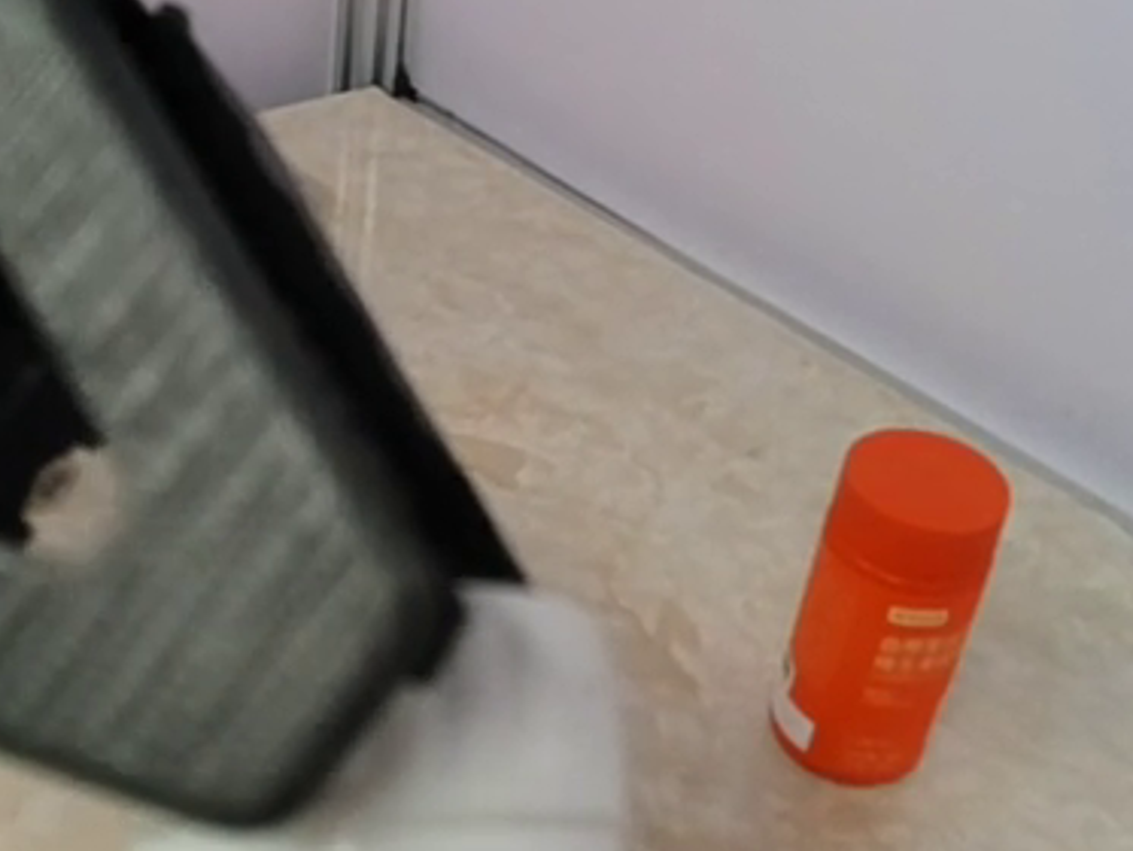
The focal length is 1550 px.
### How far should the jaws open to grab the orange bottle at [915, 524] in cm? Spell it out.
five centimetres

